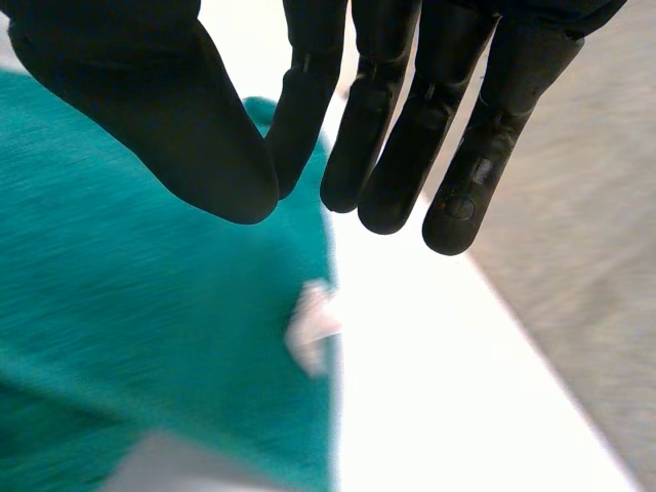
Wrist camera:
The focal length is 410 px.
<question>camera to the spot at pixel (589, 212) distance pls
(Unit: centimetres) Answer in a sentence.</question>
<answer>The distance from the camera to the spot at pixel (589, 212) is 52.2 centimeters.</answer>
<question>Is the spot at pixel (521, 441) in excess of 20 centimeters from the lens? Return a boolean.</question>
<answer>True</answer>
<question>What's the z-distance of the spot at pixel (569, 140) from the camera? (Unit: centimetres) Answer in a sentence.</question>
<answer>The spot at pixel (569, 140) has a depth from the camera of 55.2 centimeters.</answer>
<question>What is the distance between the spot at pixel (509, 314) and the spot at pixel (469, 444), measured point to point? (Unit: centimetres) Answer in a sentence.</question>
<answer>The 3D distance between the spot at pixel (509, 314) and the spot at pixel (469, 444) comes to 30.2 centimeters.</answer>
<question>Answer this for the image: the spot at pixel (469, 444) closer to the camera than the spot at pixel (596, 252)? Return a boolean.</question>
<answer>True</answer>
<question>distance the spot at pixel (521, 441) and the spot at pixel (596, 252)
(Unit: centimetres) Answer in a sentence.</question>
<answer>In the real scene, the spot at pixel (521, 441) and the spot at pixel (596, 252) are separated by 28.5 centimeters, point to point.</answer>
